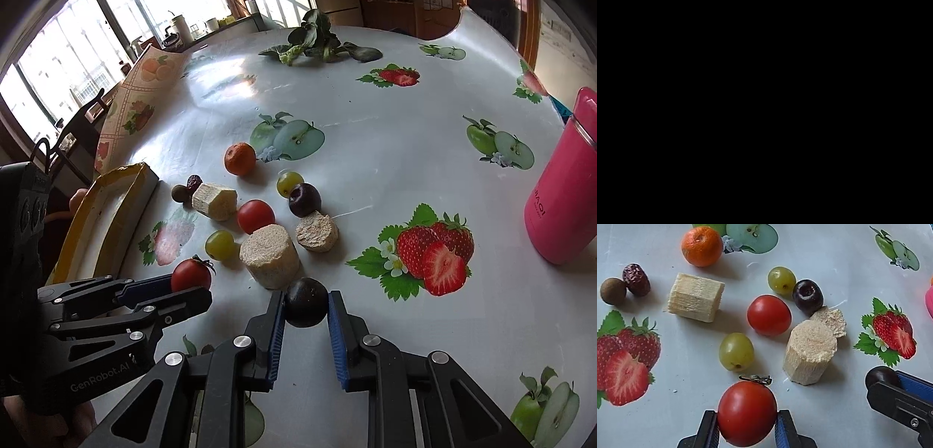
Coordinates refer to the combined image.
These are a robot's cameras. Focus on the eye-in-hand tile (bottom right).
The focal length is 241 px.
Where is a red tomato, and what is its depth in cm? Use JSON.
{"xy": [747, 413], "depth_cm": 10.8}
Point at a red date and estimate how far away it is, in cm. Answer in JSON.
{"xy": [636, 279], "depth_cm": 16.1}
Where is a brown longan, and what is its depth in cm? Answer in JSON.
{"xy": [612, 289], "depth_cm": 15.4}
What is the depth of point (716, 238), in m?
0.179
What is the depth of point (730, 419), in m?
0.109
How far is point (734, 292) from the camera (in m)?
0.197
